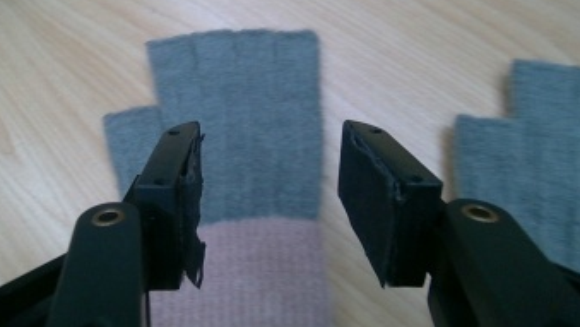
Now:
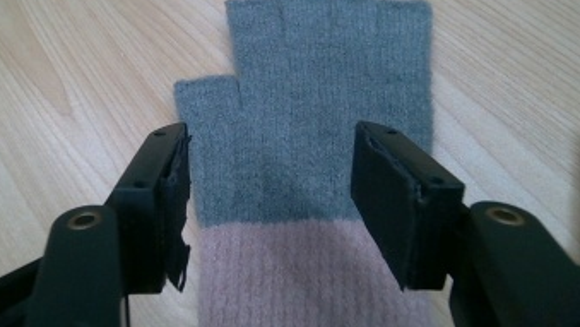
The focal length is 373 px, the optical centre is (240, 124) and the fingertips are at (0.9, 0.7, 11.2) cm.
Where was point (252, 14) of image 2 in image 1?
[169, 52]
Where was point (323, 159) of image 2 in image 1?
[231, 169]
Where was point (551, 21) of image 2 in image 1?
[414, 40]
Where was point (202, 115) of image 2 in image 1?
[128, 142]
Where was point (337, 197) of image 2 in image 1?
[244, 200]
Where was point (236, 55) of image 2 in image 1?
[157, 88]
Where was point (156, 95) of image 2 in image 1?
[90, 128]
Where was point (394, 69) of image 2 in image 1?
[289, 88]
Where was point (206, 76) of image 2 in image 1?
[132, 108]
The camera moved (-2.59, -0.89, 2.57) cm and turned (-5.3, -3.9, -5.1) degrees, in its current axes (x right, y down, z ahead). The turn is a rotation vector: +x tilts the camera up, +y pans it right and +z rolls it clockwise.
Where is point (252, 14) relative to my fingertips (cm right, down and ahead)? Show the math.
Same point in image 1: (169, 52)
Lens distortion: small
With the camera's turn undone = (169, 52) rotated by (5.3, 3.9, 5.1) degrees = (202, 11)
Disparity in x = 202 − 252 = -50 px
Pixels from centre = 202 − 240 = -38 px
Depth = (focal length × move right − pixels from centre × move ahead) / disparity = (373 × (-2.59) − (-38) × 2.57) / (-50) = (-966.07 − (-97.66)) / (-50) = -868.41 / (-50) = 17.4 cm
Right of the camera = (x − centre x) × depth / focal length = (252 − 240) × 17.4 / 373 = 0.6 cm
Down from the camera = (y − centre y) × depth / focal length = (14 − 124) × 17.4 / 373 = -5.1 cm
From the fingertips = (right, down, depth) − fingertips = (0.6, -5.1, 17.4) − (0.9, 0.7, 11.2) = (-0.3, -5.8, 6.2) cm
Between the fingers? no
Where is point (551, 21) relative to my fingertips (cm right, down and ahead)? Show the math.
Same point in image 1: (414, 40)
Lens distortion: small
With the camera's turn undone = (414, 40) rotated by (5.3, 3.9, 5.1) degrees = (460, 17)
Disparity in x = 460 − 551 = -91 px
Pixels from centre = 460 − 240 = 220 px
Depth = (focal length × move right − pixels from centre × move ahead) / disparity = (373 × (-2.59) − 220 × 2.57) / (-91) = (-966.07 − 565.4) / (-91) = -1531.47 / (-91) = 16.8 cm
Right of the camera ≈ 14.2 cm
Down from the camera ≈ -4.7 cm
From the fingertips = (right, down, depth) − fingertips = (14.2, -4.7, 16.8) − (0.9, 0.7, 11.2) = (13.3, -5.4, 5.6) cm
Between the fingers? no
